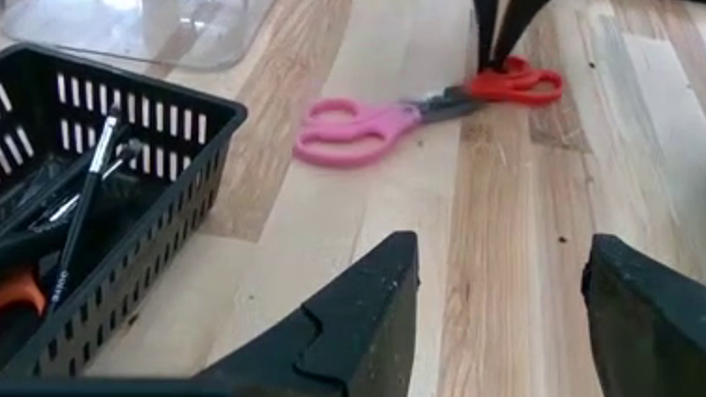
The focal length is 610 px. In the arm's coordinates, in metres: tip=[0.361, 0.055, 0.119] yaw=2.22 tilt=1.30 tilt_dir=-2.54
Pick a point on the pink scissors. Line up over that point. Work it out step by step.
Pink scissors: pixel (377, 122)
Where the gripper would land: below the image
Offset right in the image ~ -0.030 m
Offset up in the image ~ 0.220 m
Image right, in the arm's axes = (cos(yaw), sin(yaw)) = (cos(2.22), sin(2.22)) = (-0.605, 0.797)
Image up, in the arm's axes = (-sin(yaw), cos(yaw)) = (-0.797, -0.605)
Move = offset right * image right + offset up * image up = -0.030 * (-0.605, 0.797) + 0.220 * (-0.797, -0.605) = (-0.157, -0.157) m
Target = tip + move = (0.361, 0.055) + (-0.157, -0.157) = (0.204, -0.102) m
Distance to move = sqrt((-0.157)**2 + (-0.157)**2) = 0.222 m
Lined up to begin with (within 0.02 m)? 0.222 >= 0.02, so no
